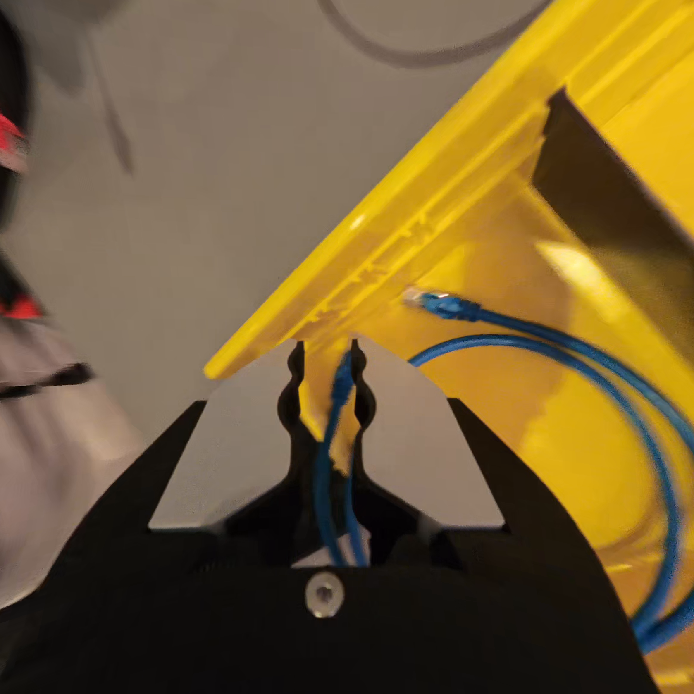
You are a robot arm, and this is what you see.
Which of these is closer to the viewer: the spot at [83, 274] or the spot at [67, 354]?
The spot at [83, 274].
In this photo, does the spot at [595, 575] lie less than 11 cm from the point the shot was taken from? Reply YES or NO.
YES.
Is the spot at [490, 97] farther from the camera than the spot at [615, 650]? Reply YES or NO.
YES.
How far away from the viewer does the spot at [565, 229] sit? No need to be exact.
Around 16 cm.
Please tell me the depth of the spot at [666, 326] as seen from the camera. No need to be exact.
Around 14 cm.
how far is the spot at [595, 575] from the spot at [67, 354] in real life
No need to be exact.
Around 53 cm.
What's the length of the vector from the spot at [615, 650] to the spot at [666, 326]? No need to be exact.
Around 14 cm.
